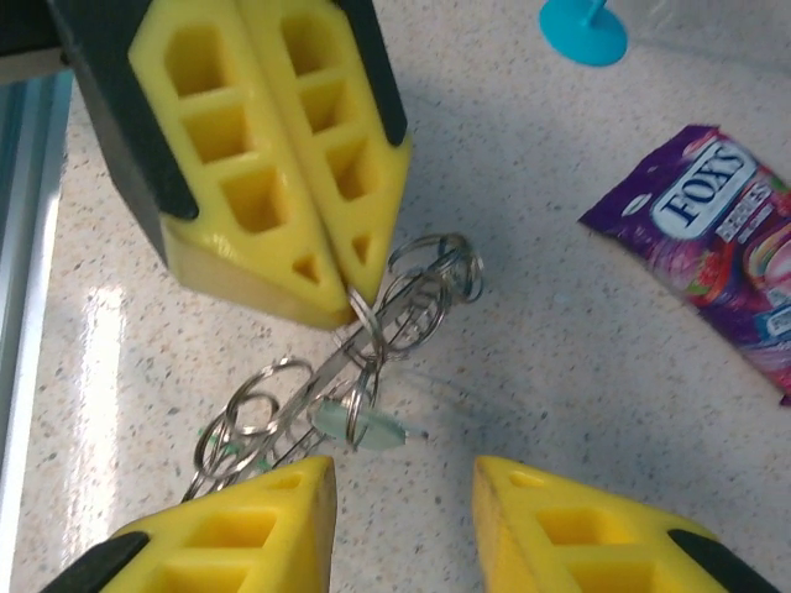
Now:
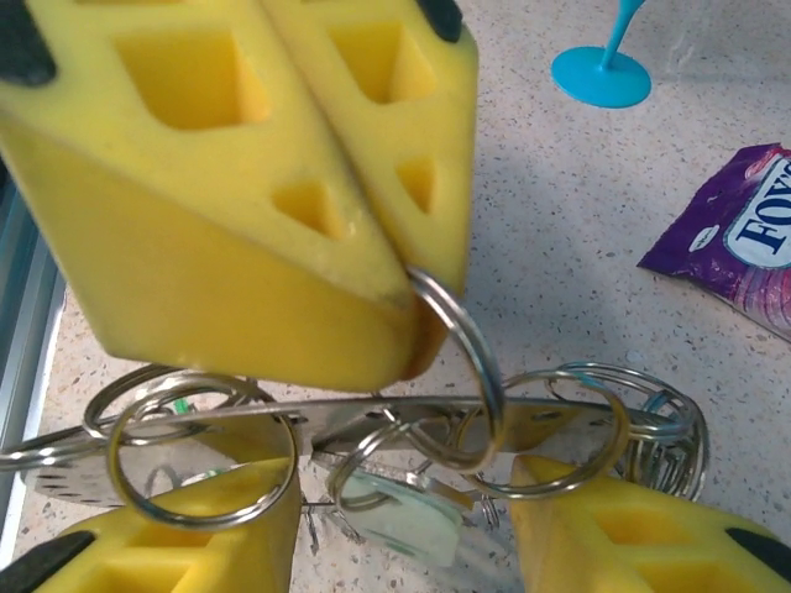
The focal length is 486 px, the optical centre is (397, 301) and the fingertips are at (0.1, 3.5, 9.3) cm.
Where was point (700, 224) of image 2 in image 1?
[636, 191]
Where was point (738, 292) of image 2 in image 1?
[652, 255]
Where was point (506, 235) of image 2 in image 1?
[471, 178]
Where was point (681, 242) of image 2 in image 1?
[617, 205]
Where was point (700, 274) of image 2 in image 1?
[625, 236]
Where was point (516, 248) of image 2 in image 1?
[478, 191]
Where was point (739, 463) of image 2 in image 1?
[620, 388]
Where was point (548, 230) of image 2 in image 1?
[508, 178]
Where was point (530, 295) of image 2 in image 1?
[484, 236]
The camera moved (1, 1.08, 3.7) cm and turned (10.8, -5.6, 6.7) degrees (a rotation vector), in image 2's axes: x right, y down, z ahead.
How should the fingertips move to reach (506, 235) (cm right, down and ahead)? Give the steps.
Same point in image 1: (471, 178)
Lens distortion: small
Corrected for the turn = (471, 178) rotated by (-10.8, 5.6, -6.7) degrees = (508, 260)
Shift in y = 260 - 235 = 25 px
Pixels from centre = 260 - 301 = -41 px
Depth = (focal length * move down - pixels from centre * move ahead) / shift = (486 * 1.08 - (-41) * 3.7) / 25 = (524.88 - (-151.7)) / 25 = 676.58 / 25 = 27.1 cm
Right of the camera = (x - centre x) * depth / focal length = (506 - 397) * 27.1 / 486 = 6.1 cm
Down from the camera = (y - centre y) * depth / focal length = (235 - 301) * 27.1 / 486 = -3.7 cm
From the fingertips = (right, down, depth) - fingertips = (6.1, -3.7, 27.1) - (0.1, 3.5, 9.3) = (6.0, -7.2, 17.8) cm
If I closed now, would that point be between the fingertips? no
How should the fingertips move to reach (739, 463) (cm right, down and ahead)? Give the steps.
Same point in image 1: (620, 388)
Lens distortion: small
Corrected for the turn = (620, 388) rotated by (-10.8, 5.6, -6.7) degrees = (709, 461)
Shift in x = 709 - 739 = -30 px
Pixels from centre = 709 - 397 = 312 px
Depth = (focal length * move right - pixels from centre * move ahead) / shift = (486 * 1 - 312 * 3.7) / (-30) = (486 - 1154.4) / (-30) = -668.4 / (-30) = 22.3 cm
Right of the camera ~ 15.9 cm
Down from the camera ~ 7.6 cm
From the fingertips = (right, down, depth) - fingertips = (15.9, 7.6, 22.3) - (0.1, 3.5, 9.3) = (15.8, 4.1, 13.0) cm
If I closed now, would that point be between the fingertips? no
